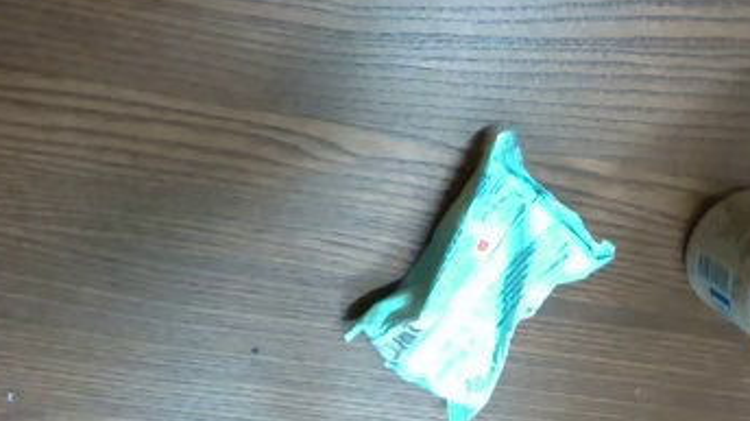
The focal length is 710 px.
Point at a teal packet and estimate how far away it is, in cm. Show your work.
Location: (513, 245)
Opposite edges: (410, 380), (553, 199)
Apparent size = √((553 − 410)² + (380 − 199)²) = 231 px
Real size ≈ 10.9 cm
Distance = focal length × real size ÷ apparent size = 710 × 10.9 ÷ 231 = 33.5 cm
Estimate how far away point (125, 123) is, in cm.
30.8
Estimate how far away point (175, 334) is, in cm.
34.0
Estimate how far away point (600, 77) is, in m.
0.330
